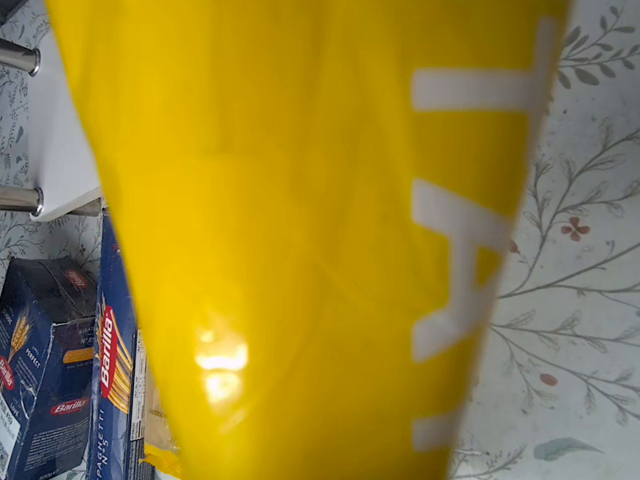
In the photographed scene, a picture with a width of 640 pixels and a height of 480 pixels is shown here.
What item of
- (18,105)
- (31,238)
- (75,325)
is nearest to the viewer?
(75,325)

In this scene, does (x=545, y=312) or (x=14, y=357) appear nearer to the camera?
(x=545, y=312)

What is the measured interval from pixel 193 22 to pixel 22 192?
0.474m

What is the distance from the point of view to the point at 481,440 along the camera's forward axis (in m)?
0.240

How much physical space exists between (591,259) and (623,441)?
0.086 metres

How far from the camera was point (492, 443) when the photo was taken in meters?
0.236

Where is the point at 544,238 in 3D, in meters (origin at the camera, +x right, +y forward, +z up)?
(0.128, 0.221, 0.001)

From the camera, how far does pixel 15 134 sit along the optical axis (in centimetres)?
62.5

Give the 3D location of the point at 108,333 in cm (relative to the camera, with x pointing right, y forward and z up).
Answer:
(-20.8, 38.6, -8.5)

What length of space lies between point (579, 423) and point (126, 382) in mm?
364

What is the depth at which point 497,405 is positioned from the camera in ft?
0.770

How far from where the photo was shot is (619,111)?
7.95 inches

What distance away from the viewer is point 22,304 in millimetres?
430

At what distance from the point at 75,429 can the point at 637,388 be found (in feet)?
1.693

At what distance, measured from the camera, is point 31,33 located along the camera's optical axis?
604 mm

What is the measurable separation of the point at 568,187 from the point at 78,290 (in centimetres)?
47.4

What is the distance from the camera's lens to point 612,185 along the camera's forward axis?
0.668 feet

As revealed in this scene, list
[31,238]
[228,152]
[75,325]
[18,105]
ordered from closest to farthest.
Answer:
[228,152] → [75,325] → [31,238] → [18,105]

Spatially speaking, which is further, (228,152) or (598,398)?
(598,398)

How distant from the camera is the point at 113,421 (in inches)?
14.95

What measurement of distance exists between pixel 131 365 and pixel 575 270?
1.223 ft

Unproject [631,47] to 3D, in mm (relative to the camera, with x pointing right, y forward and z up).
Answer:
(165, 199, 96)

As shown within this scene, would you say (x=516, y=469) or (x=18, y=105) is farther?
(x=18, y=105)
